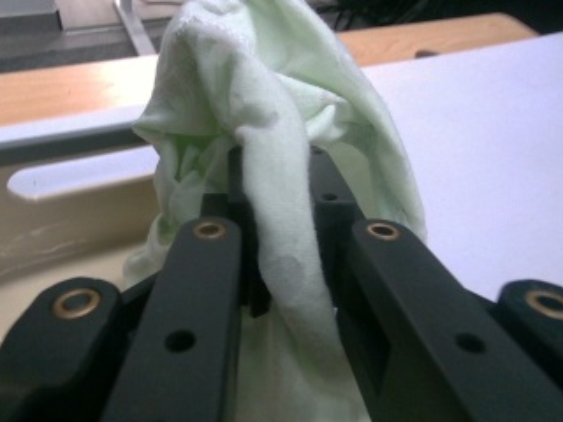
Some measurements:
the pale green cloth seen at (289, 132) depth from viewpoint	9 cm
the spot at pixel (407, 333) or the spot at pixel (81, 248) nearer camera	the spot at pixel (407, 333)
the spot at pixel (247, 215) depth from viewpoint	9 cm
